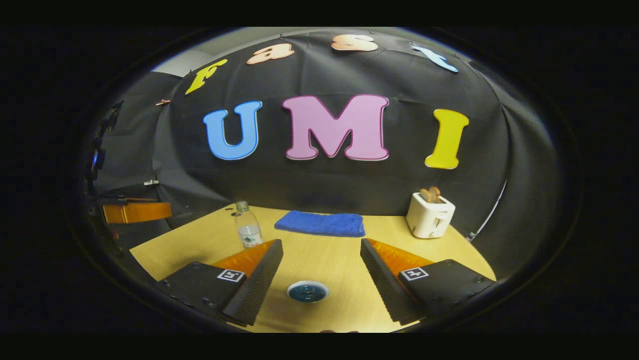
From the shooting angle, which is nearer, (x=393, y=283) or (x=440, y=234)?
(x=393, y=283)

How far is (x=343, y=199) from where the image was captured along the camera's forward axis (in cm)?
64.7

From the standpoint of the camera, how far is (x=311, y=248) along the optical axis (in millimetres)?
478

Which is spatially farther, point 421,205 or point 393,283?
point 421,205

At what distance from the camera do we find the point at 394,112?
0.48 meters

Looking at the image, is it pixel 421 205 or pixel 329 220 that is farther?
pixel 329 220

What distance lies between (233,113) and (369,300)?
0.89 metres

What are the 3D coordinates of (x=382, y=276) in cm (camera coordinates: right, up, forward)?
(4.1, -7.0, 8.4)

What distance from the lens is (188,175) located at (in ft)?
2.37

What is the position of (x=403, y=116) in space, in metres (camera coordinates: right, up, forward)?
(0.301, 0.278, 0.472)

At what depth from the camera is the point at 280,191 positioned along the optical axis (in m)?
0.69

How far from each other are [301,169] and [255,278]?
57.0cm

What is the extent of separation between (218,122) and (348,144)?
61.2 centimetres

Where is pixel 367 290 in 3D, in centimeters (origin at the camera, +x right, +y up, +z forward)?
(10.9, -28.2, 28.3)

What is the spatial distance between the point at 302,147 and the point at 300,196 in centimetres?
23.7

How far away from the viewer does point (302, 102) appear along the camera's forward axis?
52.8cm

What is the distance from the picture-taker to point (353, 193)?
2.065ft

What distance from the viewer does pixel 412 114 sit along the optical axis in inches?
18.12

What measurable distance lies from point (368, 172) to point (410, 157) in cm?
17.9

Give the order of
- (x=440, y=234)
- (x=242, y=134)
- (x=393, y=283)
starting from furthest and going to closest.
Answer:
1. (x=242, y=134)
2. (x=440, y=234)
3. (x=393, y=283)

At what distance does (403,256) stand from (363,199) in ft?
1.78

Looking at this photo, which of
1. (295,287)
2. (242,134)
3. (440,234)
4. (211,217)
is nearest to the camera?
(295,287)

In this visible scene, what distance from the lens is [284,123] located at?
0.57 m
